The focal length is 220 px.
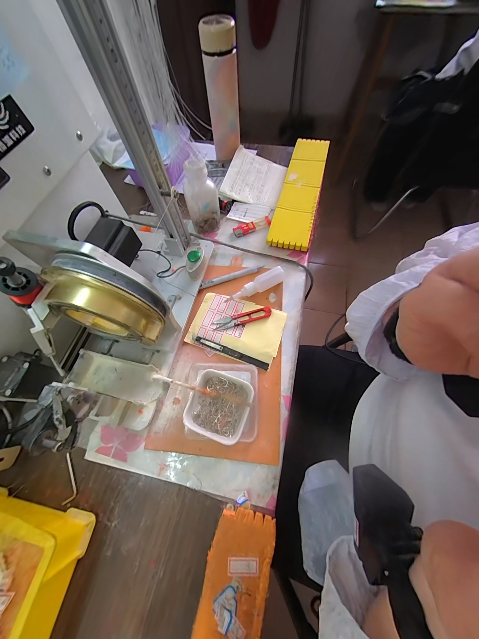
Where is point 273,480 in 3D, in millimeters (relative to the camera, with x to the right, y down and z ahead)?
(45, 213, 287)

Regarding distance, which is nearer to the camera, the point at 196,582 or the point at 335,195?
the point at 196,582

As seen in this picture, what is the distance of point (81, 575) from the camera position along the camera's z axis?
10.24 inches

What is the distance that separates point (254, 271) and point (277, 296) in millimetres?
68

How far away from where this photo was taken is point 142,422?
30.4 centimetres

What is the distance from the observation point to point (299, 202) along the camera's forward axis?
18.25 inches

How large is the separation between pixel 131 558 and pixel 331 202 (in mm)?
2045

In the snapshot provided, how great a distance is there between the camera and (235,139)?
1.663ft

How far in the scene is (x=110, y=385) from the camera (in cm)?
32.6

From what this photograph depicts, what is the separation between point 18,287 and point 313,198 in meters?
0.499

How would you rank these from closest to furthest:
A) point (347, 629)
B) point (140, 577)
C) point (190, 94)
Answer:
point (347, 629)
point (140, 577)
point (190, 94)

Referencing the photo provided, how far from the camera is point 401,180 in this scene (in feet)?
3.246

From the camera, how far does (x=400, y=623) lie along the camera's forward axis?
120mm

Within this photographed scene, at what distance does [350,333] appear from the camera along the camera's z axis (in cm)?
26.0

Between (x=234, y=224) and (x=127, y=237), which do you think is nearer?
(x=127, y=237)

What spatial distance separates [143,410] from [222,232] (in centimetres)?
37.6

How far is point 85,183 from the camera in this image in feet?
1.083

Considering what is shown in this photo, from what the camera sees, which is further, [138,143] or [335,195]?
[335,195]

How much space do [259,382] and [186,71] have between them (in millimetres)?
1328

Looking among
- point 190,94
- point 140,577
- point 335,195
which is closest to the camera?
point 140,577

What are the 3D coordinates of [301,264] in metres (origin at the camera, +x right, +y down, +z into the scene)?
(0.120, -0.107, 0.422)

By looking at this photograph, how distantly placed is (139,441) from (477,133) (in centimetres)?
132.9

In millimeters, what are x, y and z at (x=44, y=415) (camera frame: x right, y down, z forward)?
(-186, 91, 207)
